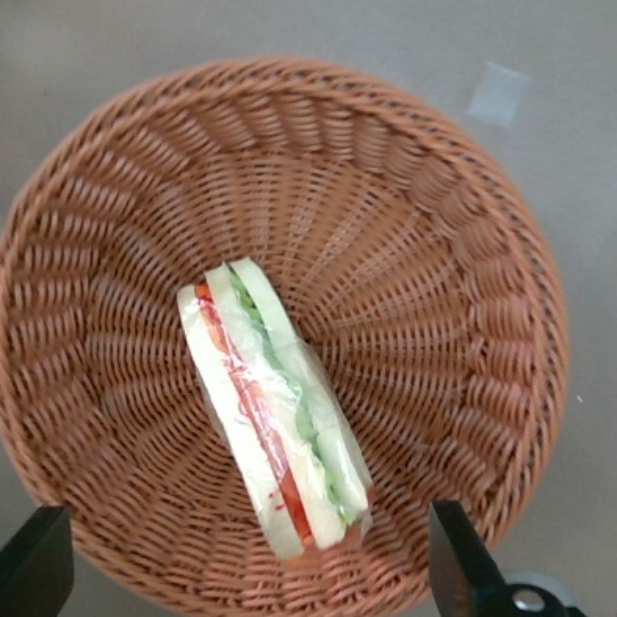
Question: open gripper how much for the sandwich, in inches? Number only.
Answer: 2.0

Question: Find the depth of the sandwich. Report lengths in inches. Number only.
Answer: 10.6

